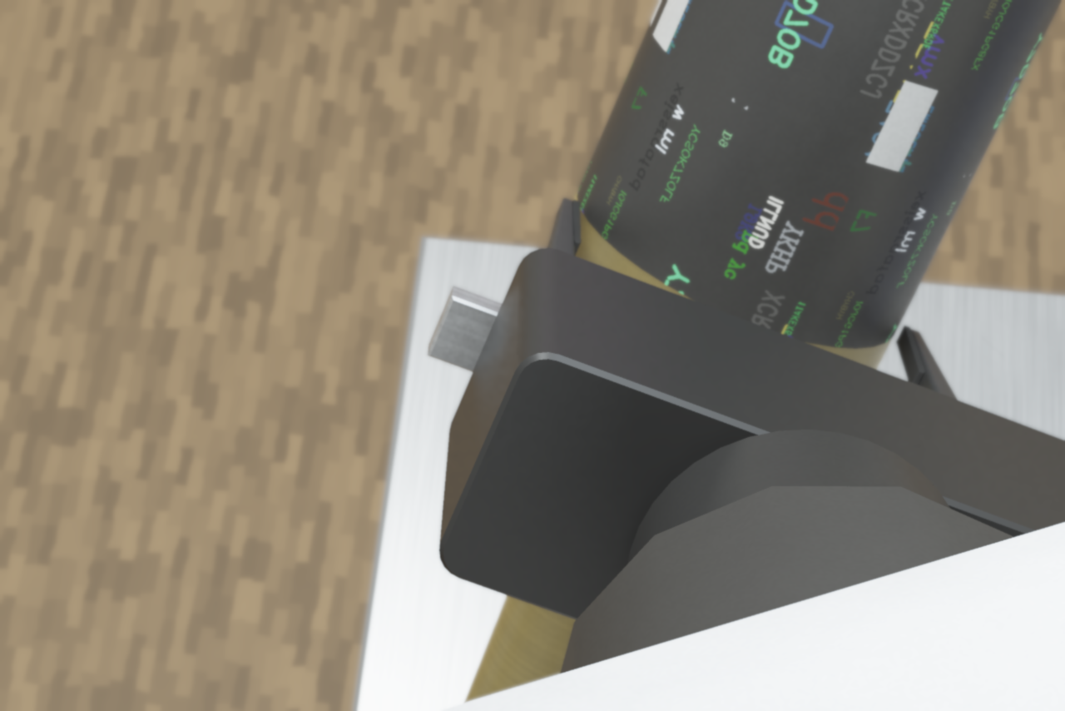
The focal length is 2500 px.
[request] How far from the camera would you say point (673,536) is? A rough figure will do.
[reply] 358 mm
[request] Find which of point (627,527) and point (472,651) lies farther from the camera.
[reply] point (472,651)
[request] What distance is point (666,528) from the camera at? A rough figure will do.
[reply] 395 mm
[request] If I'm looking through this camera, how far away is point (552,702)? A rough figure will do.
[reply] 298 mm
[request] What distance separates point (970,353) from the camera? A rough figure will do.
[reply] 768 mm
